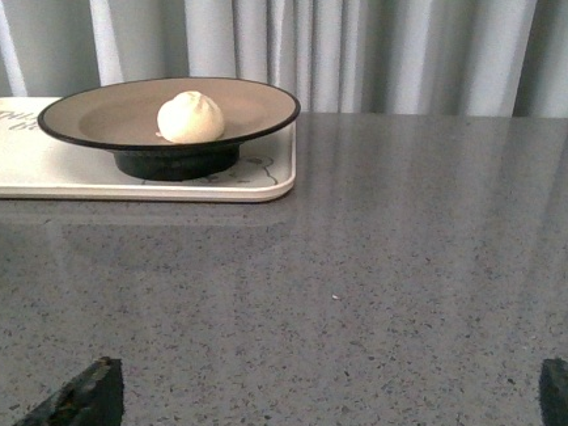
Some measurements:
Input: Are the camera and the surface at x=433, y=278 more than 40 centimeters apart?
Output: No.
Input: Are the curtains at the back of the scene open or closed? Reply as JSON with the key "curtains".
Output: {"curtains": "closed"}
Input: depth of the surface at x=567, y=95 relative to the surface at x=156, y=114, how much more
Output: 12.1 centimeters.
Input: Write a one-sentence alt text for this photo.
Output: A pale bun-shaped item on a dark-rimmed brown dish, set on a cream tray on a speckled grey surface in front of curtains.
Input: How far away from the viewer does the white bun at pixel x=190, y=118 sit?
Output: 45.1 centimeters.
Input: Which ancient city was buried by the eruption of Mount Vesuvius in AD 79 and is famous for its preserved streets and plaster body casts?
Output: Pompeii
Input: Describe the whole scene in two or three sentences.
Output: A pale, bun-like item sits on a brown dish with a dark rim, which rests on a cream tray at the upper left. The tray is on a glossy, speckled grey surface that is otherwise mostly empty, with pale grey curtains behind it. Dark gripper tips show at the two bottom corners.
